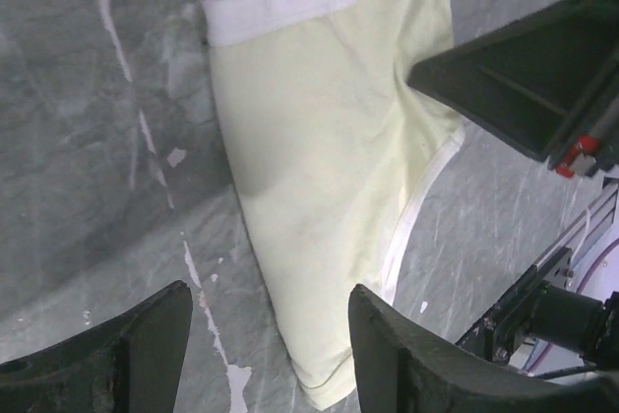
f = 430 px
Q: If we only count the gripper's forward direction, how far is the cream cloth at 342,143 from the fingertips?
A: about 4 in
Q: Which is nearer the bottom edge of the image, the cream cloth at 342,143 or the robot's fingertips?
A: the robot's fingertips
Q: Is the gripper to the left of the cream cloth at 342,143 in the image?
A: yes
